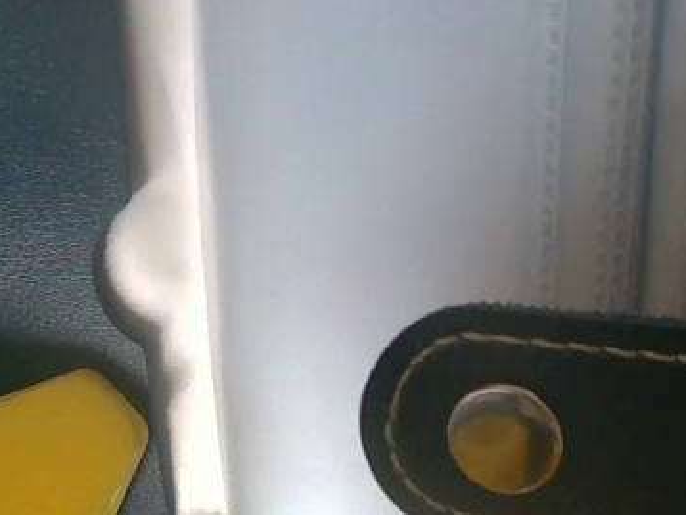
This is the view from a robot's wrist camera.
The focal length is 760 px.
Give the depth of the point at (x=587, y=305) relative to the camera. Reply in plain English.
Approximately 0.076 meters.

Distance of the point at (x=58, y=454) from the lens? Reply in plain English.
Roughly 0.112 meters.

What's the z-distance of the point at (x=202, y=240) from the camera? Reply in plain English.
Around 0.118 meters.

